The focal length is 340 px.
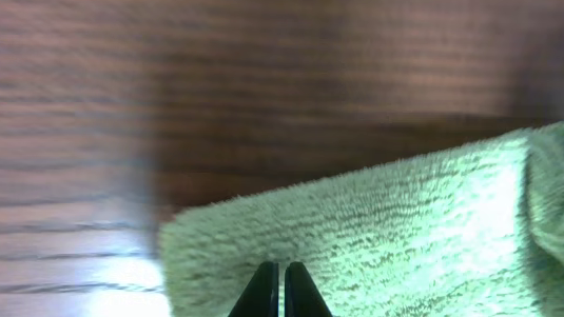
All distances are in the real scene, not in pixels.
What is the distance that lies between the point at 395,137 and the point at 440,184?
25mm

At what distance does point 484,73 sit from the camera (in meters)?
0.138

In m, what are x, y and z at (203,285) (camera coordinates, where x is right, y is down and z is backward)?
(-0.026, 0.042, -0.112)

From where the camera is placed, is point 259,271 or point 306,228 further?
point 306,228

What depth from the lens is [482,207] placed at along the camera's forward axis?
0.120 meters

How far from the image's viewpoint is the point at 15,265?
0.368 feet

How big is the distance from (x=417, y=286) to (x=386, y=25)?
0.096 m

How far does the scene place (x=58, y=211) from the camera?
0.371 ft

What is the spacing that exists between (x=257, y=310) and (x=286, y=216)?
0.160 feet

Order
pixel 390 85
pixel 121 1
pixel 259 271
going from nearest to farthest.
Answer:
pixel 259 271 → pixel 121 1 → pixel 390 85

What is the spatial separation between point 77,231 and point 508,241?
0.496ft

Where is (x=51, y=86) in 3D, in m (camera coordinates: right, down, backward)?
(-0.075, -0.023, -0.109)

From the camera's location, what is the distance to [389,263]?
117mm

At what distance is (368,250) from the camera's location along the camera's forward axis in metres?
0.116

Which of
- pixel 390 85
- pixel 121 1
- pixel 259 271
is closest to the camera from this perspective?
pixel 259 271

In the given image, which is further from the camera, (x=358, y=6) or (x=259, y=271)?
(x=358, y=6)

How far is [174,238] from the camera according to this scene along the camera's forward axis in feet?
0.388

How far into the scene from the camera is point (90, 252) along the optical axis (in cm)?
11.6

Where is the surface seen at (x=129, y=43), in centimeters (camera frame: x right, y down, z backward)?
(-5.1, -3.8, -11.2)

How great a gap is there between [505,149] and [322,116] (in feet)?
0.214

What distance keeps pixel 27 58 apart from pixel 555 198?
0.185 metres

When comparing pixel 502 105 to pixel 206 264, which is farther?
pixel 502 105

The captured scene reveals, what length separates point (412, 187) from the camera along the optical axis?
0.118 meters
